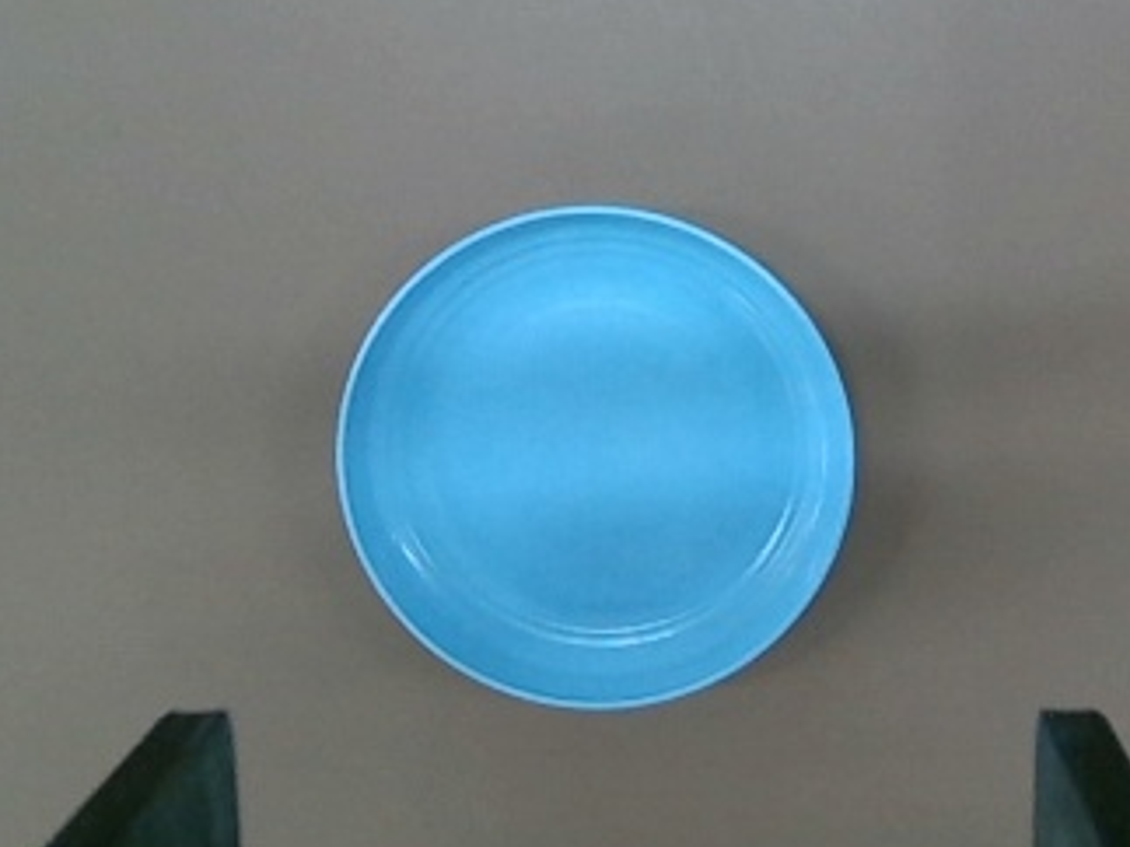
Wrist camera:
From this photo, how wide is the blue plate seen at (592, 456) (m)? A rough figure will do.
0.20 m or so.
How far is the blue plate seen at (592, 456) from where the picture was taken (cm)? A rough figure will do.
Close to 54 cm.
